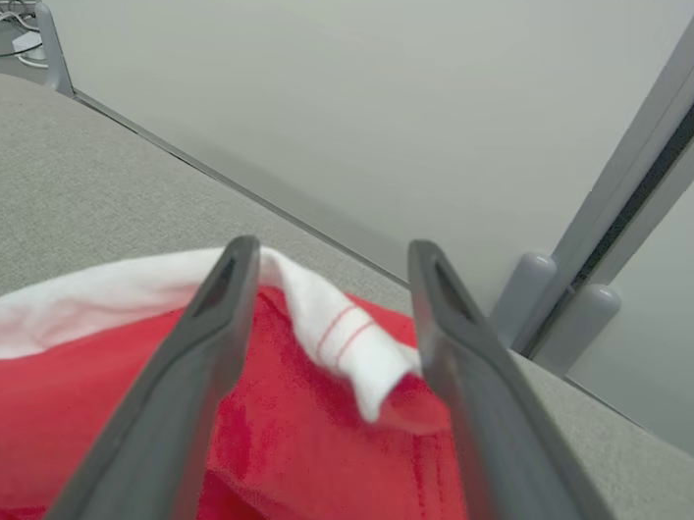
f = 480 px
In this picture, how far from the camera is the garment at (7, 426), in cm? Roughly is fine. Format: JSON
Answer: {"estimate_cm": 17}
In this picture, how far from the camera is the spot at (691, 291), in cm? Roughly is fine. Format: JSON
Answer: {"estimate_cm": 46}
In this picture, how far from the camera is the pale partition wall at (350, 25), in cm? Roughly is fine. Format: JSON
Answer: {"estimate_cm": 50}
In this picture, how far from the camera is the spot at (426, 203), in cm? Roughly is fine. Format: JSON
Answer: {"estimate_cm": 59}
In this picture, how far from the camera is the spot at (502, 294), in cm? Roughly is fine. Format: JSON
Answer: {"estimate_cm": 59}
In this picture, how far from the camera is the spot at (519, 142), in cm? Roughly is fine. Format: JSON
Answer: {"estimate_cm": 47}
